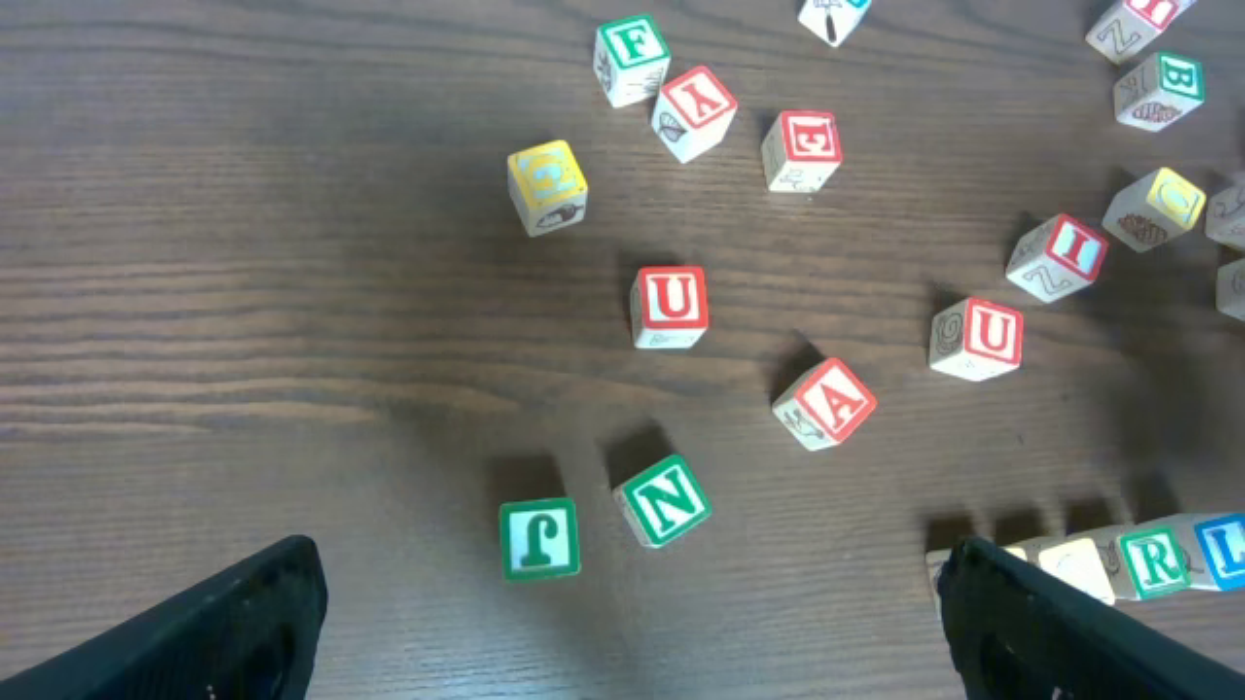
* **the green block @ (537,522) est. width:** 0.029 m
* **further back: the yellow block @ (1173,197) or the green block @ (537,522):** the yellow block
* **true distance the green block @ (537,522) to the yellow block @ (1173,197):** 0.384 m
